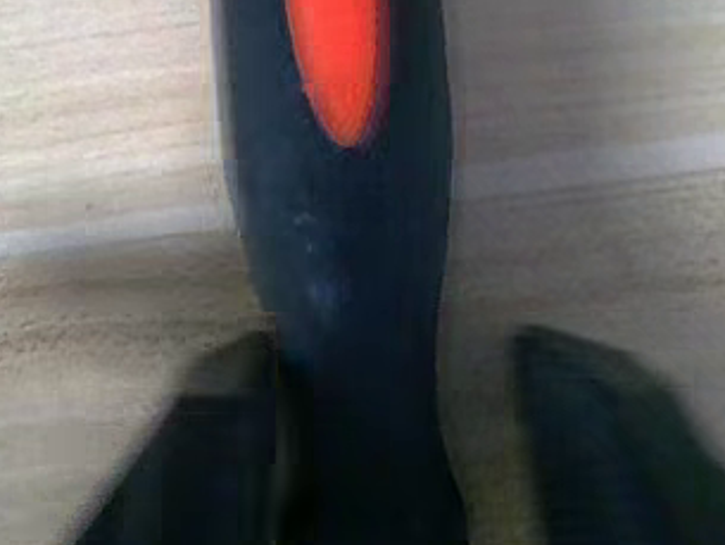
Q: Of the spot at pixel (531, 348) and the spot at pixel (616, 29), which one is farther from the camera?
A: the spot at pixel (616, 29)
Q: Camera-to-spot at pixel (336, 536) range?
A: about 8.8 centimeters
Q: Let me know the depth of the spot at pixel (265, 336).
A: about 9.8 centimeters
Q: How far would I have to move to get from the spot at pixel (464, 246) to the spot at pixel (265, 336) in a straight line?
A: about 2.6 centimeters
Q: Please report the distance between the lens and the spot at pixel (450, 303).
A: about 10.7 centimeters
